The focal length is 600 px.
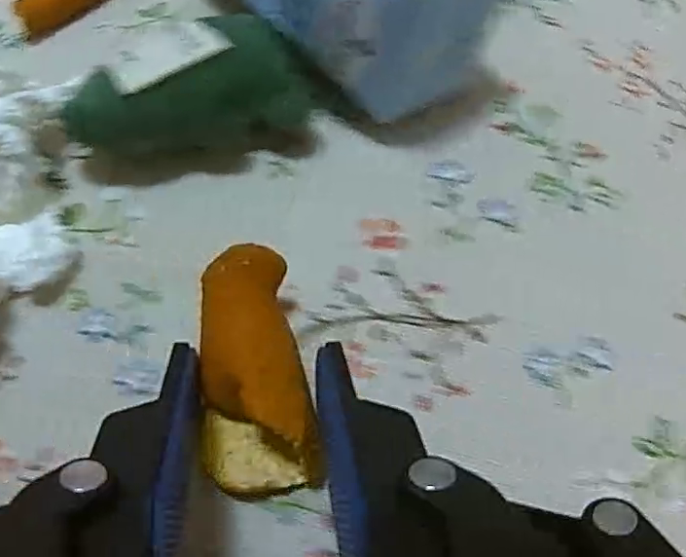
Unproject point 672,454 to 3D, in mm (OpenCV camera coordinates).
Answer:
(79, 43, 123)

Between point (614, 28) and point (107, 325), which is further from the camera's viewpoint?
point (614, 28)

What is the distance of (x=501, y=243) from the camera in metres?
0.152

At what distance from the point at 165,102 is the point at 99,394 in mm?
75

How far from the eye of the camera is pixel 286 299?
0.466ft

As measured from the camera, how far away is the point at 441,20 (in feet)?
0.452

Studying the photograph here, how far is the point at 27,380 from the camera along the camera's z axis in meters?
0.126

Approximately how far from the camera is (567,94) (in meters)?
0.181

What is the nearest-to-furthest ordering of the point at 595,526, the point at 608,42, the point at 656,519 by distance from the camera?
the point at 595,526 < the point at 656,519 < the point at 608,42

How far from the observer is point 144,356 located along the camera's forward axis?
132 millimetres

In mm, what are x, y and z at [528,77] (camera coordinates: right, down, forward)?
(63, -64, 184)

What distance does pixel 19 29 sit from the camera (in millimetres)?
192

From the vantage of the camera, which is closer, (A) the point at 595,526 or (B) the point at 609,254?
(A) the point at 595,526

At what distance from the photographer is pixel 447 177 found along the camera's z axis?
6.38 inches

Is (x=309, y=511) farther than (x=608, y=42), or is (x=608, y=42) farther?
(x=608, y=42)

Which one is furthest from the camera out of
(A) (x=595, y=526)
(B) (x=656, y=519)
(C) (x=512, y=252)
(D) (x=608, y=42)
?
(D) (x=608, y=42)

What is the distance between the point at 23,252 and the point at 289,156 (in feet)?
0.251

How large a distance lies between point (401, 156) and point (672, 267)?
0.084m

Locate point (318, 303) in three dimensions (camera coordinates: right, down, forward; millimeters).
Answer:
(-6, 6, 141)

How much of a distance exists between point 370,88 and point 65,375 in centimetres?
10.6

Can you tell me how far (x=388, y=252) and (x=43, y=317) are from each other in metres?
0.088

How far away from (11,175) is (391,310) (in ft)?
0.325

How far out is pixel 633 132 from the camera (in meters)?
0.174
